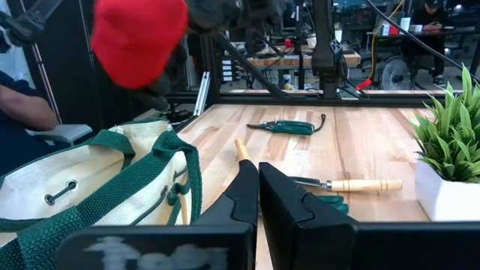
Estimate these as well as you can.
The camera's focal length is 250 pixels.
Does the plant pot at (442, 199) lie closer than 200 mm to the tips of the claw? No.
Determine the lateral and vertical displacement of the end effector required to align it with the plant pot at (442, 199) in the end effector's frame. Right 215 mm, down 106 mm.
